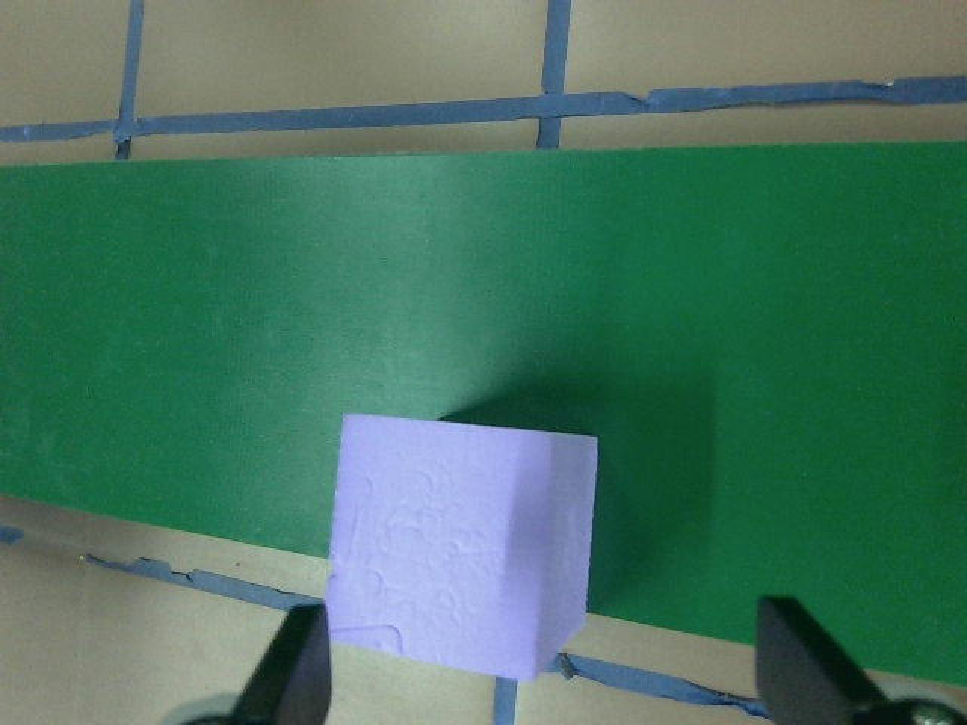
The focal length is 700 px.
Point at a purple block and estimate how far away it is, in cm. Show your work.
Pixel: (461, 561)
Opposite edges: (449, 666), (472, 424)
Size in the image = sqrt((472 - 449)^2 + (666 - 424)^2) = 243 px
Physical size ≈ 6.0 cm
Depth = focal length * physical size / size in the image = 700 * 6.0 / 243 = 17.3 cm
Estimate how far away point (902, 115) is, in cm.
25.5
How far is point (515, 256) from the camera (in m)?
0.23
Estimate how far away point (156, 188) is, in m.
0.29
